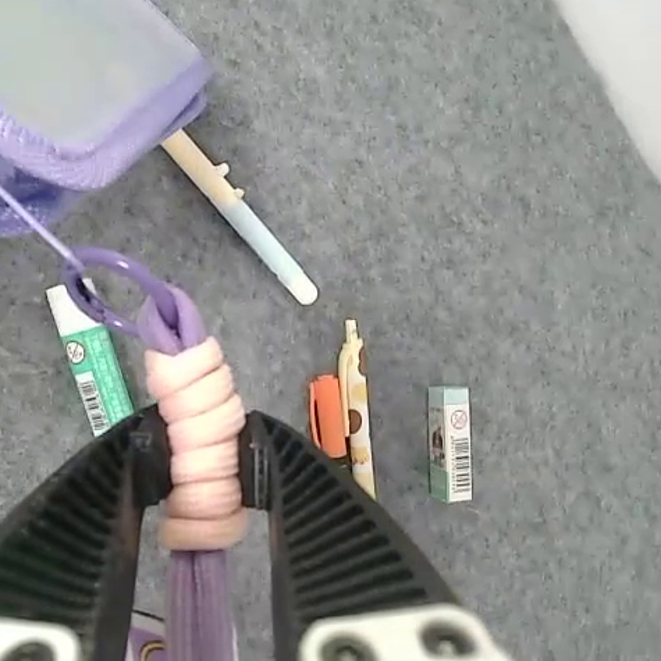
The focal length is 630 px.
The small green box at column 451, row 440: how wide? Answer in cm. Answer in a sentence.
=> In reality, the small green box at column 451, row 440 is 2.1 cm wide.
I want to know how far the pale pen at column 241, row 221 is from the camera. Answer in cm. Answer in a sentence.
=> The pale pen at column 241, row 221 has a depth from the camera of 29.5 cm.
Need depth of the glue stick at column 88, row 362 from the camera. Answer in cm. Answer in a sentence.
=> Measured from the camera, the glue stick at column 88, row 362 is 26.2 cm away.
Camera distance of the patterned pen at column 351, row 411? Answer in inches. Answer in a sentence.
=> The patterned pen at column 351, row 411 is at a depth of 12.4 in.
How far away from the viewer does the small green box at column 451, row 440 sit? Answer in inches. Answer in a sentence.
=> The distance between the lens and the small green box at column 451, row 440 is 12.9 in.
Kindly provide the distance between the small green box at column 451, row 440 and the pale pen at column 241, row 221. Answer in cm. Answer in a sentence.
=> Measured in 3D, the distance from the small green box at column 451, row 440 to the pale pen at column 241, row 221 is 15.7 cm.
